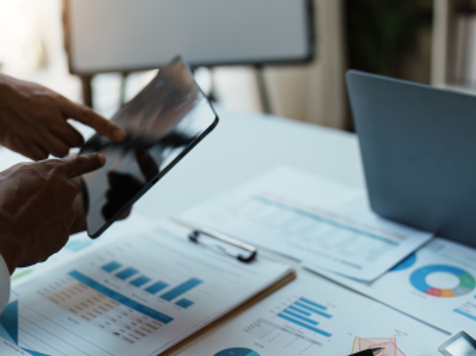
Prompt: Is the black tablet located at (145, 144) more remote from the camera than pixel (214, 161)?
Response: nope

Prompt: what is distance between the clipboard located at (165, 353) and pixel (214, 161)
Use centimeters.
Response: approximately 49.5 cm

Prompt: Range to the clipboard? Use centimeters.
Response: approximately 103.3 cm

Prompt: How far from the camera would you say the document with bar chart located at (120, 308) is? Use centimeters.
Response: approximately 109.6 cm

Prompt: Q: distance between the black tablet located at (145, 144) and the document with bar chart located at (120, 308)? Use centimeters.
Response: approximately 18.4 cm

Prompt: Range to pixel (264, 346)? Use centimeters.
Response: approximately 103.5 cm

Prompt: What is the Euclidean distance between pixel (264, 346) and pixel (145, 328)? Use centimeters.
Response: approximately 12.1 cm

